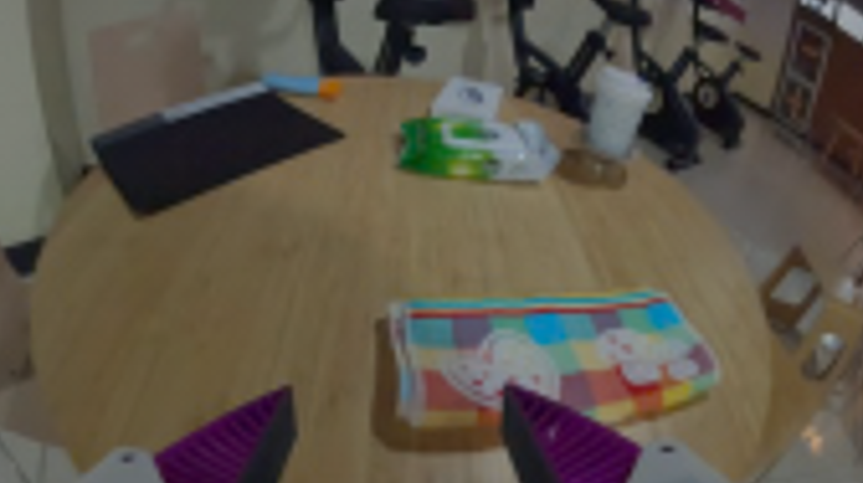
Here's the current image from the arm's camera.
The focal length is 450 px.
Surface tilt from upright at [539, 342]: 88 deg
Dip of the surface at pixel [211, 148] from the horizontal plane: 5 deg
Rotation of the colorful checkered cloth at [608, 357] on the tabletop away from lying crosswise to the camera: 7 deg
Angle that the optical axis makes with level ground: 37 deg
